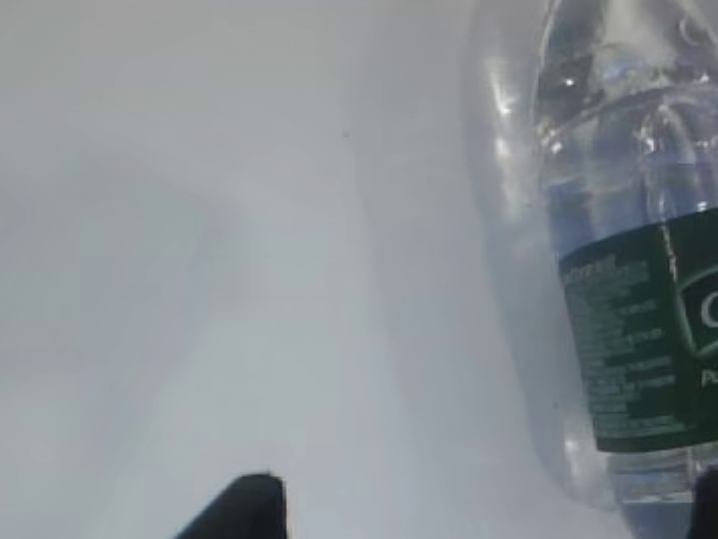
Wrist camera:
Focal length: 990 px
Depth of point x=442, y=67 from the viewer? ~29.3cm.
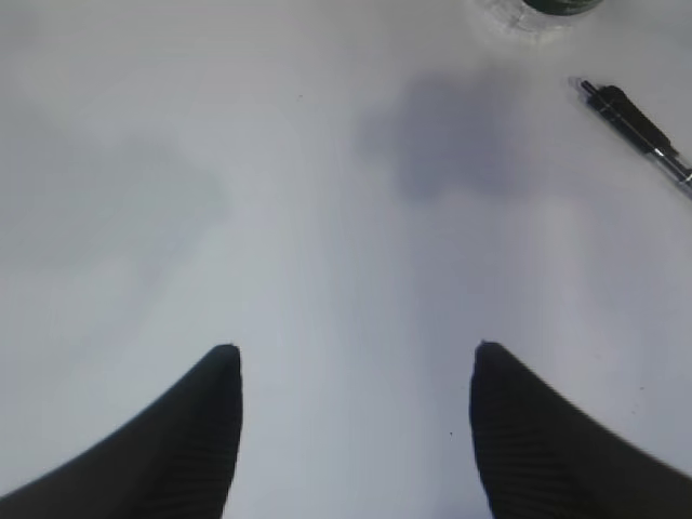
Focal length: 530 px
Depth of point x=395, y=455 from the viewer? ~28.5cm.
